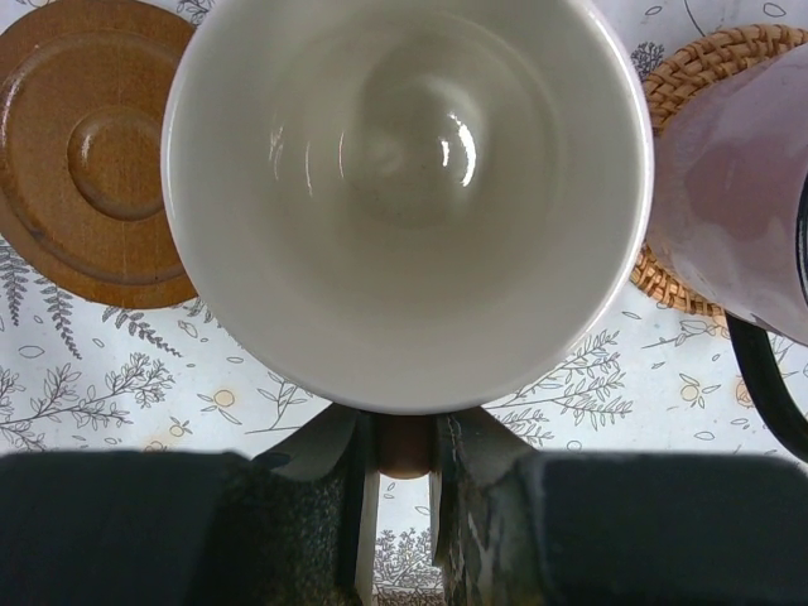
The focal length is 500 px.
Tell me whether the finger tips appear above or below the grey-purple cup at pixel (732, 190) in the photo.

Below.

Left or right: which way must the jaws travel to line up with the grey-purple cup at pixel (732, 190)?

Right.

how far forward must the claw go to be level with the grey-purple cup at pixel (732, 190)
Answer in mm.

23 mm.

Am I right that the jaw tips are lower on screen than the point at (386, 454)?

No.

